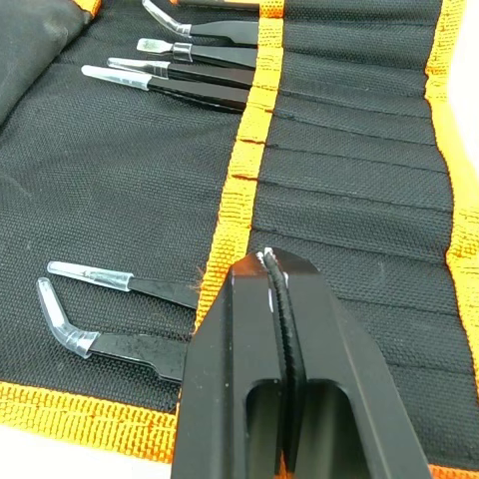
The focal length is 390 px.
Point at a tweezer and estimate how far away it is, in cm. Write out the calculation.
Location: (229, 77)
Edges: (107, 61), (251, 79)
Apparent size = sqrt((251 - 107)^2 + (79 - 61)^2) = 145 px
Physical size ≈ 5.9 cm
Distance from the camera = focal length * physical size / apparent size = 390 * 5.9 / 145 = 15.9 cm
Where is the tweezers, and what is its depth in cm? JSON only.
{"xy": [220, 97], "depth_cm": 14.4}
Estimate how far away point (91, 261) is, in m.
0.112
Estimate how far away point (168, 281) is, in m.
0.108
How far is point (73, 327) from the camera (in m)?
0.100
